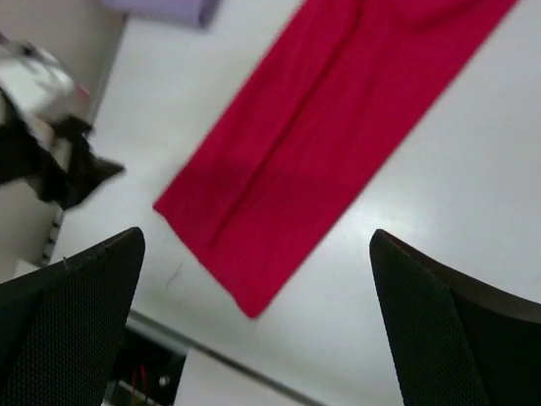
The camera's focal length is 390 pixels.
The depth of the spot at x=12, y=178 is 337 millimeters.
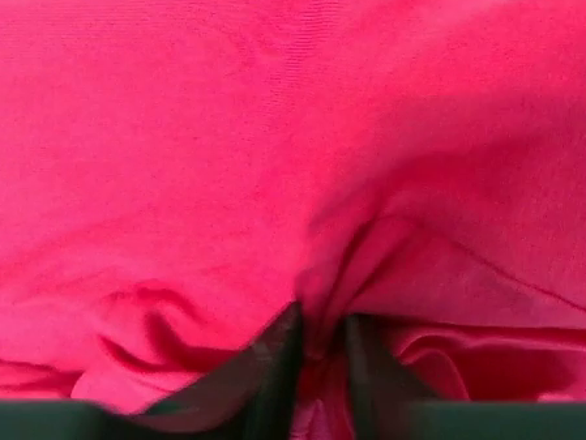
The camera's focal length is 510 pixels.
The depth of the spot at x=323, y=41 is 119 millimeters.
